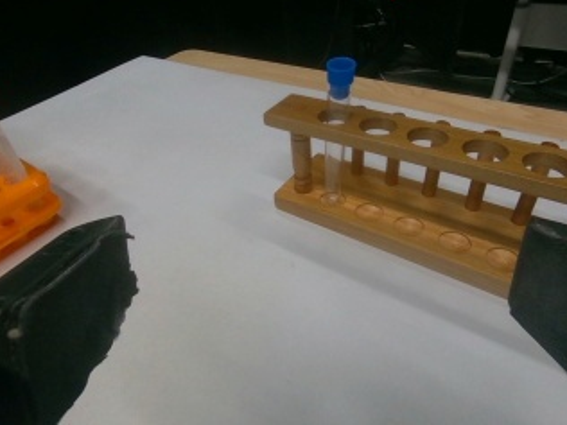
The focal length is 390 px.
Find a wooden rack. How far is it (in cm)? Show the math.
Position in the image: (447, 230)
Opposite edges: (444, 274), (473, 131)
Apparent size = sqrt((473 - 444)^2 + (274 - 131)^2) = 146 px
Actual size: about 9.1 cm
Distance = focal length * actual size / apparent size = 390 * 9.1 / 146 = 24.3 cm
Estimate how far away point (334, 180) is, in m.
0.28
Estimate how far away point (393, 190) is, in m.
0.30
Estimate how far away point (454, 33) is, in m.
1.50
